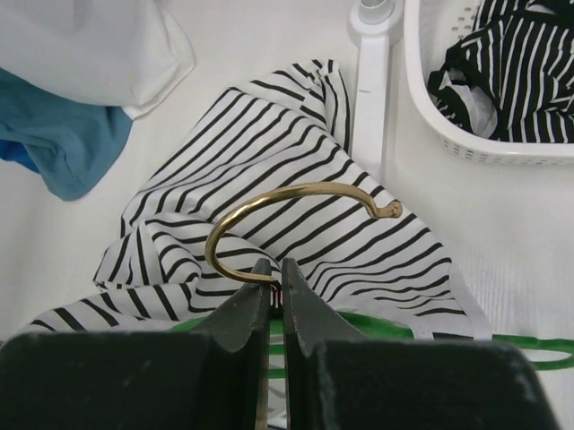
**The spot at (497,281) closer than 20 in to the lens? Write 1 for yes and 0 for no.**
1

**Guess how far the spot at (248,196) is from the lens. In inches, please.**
13.8 in.

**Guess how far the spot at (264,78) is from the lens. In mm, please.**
403 mm.

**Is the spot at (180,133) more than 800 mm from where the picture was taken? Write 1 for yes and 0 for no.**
0

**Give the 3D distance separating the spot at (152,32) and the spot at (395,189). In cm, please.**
37.6 cm.

